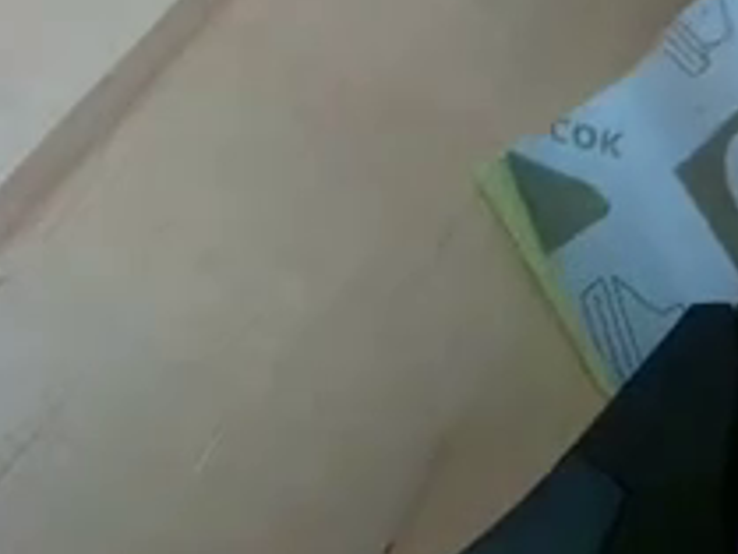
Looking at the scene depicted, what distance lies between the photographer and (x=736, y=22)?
10.4 cm

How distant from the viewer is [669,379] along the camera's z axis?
0.09 meters

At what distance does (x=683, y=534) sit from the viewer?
2.46 inches

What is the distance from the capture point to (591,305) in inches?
4.68

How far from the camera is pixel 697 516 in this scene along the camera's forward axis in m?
0.06
